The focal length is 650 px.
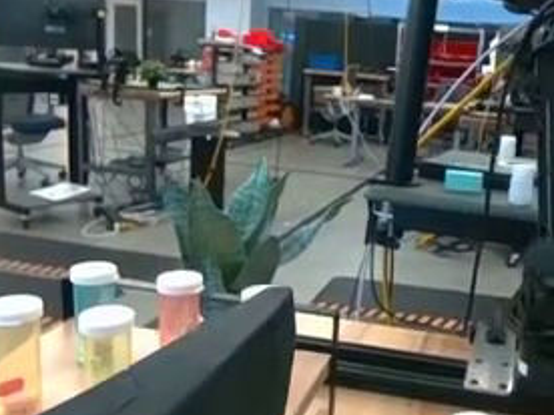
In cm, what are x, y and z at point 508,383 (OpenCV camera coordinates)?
(24.0, 18.5, 64.6)

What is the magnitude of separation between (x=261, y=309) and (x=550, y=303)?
1.832ft

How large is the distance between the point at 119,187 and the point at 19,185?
0.586 m

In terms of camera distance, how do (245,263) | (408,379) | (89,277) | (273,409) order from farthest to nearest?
(408,379) > (245,263) > (89,277) > (273,409)

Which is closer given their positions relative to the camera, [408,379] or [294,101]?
[408,379]

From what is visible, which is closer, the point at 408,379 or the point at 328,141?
the point at 408,379

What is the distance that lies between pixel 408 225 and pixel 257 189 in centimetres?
43.6

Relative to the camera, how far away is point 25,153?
4665 millimetres

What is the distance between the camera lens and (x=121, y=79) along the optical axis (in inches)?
174.80

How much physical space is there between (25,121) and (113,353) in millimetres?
4291

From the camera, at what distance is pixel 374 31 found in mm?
4984

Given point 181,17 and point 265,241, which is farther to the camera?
point 181,17

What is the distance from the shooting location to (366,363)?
2.341 ft

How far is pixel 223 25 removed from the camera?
5196 mm

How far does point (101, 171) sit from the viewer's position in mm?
4356

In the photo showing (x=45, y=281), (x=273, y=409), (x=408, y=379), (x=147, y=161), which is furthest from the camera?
(x=147, y=161)

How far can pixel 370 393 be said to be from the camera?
67.8cm

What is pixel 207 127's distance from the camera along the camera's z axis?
4630 mm

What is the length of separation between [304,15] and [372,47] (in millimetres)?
575

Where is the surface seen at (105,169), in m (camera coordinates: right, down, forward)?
(-1.027, -0.238, 4.331)

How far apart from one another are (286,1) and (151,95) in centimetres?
143.0

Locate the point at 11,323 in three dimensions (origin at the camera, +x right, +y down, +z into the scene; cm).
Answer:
(-13.4, 6.0, 37.3)

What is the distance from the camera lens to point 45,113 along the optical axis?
14.882 ft
